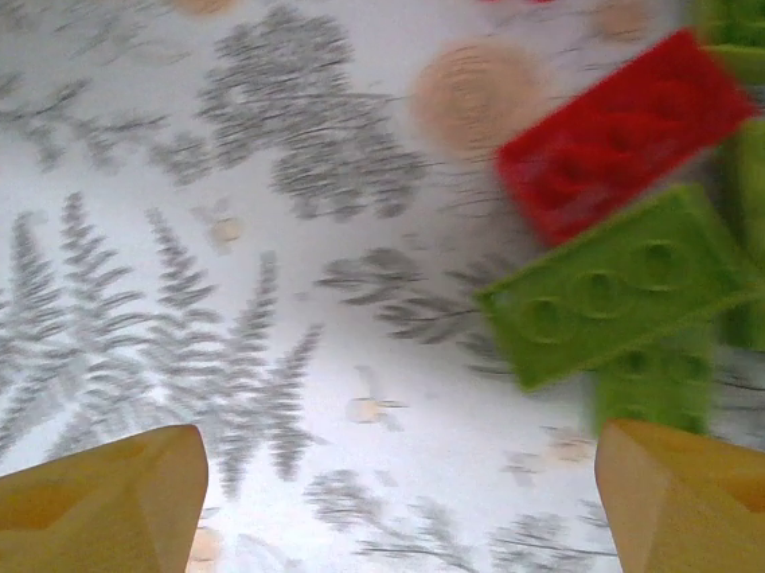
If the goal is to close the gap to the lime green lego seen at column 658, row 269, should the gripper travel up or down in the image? up
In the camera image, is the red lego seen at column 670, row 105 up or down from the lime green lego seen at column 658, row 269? up
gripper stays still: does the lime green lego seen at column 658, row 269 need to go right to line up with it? no
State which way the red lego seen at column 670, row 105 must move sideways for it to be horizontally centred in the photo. left
